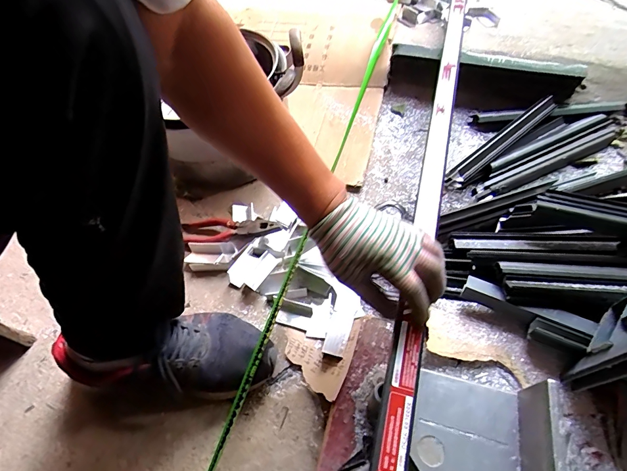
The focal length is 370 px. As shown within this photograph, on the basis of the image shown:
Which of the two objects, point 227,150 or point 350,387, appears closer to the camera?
point 227,150

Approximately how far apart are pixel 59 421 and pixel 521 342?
62.7 centimetres

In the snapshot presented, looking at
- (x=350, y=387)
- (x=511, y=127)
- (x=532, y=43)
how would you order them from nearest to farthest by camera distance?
(x=350, y=387) < (x=511, y=127) < (x=532, y=43)

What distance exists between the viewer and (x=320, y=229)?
40.1 cm

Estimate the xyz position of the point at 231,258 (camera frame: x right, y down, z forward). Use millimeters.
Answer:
(-138, 39, 619)

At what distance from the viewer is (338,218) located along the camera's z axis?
400 millimetres

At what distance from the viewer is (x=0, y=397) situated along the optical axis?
524 millimetres

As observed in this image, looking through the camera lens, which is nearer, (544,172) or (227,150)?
(227,150)

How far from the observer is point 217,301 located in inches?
23.00

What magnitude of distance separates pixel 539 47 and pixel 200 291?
37.10 inches

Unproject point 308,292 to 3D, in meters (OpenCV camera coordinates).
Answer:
(-0.008, 0.088, 0.576)

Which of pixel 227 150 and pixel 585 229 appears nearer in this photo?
pixel 227 150

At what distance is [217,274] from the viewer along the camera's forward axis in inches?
23.77

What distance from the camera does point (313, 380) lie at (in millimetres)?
500

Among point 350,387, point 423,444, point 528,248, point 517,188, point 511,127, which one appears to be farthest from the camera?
point 511,127

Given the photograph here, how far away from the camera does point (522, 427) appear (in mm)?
364

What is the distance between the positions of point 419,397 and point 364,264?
15.3 cm

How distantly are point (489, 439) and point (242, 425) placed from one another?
294 mm

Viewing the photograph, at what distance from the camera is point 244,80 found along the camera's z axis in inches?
13.42

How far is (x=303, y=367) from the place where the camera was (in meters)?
0.52

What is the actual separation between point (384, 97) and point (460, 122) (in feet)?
0.58

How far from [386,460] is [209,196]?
0.55 meters

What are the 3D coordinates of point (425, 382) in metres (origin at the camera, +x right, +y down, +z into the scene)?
(0.120, 0.157, 0.397)
